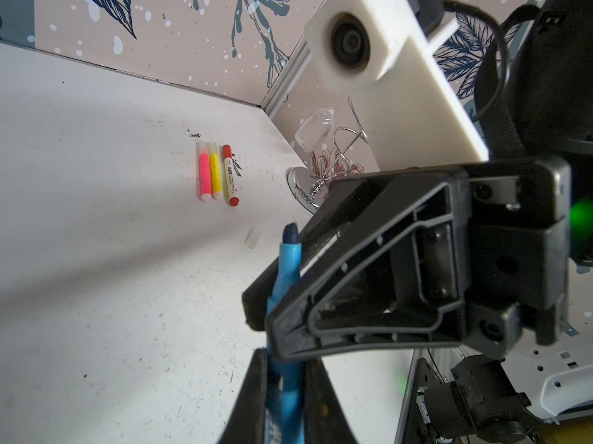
the point at [278, 194] depth value (cm): 54.2
the point at [148, 163] camera distance (cm): 35.5
the point at [99, 365] camera depth (cm): 20.1
lens-to-point at [237, 89] distance (cm): 70.2
closest to lens, the point at [117, 369] or the point at [138, 225]: point at [117, 369]
the point at [275, 17] camera range (cm): 61.3
